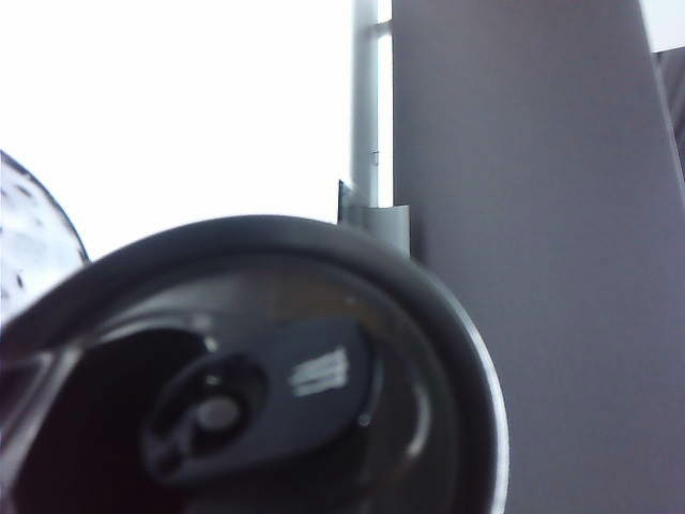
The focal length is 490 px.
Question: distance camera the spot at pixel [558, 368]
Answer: Approximately 0.489 m

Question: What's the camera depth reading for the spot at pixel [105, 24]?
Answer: Approximately 0.249 m

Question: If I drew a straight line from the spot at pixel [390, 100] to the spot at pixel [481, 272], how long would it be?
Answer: Approximately 0.284 m

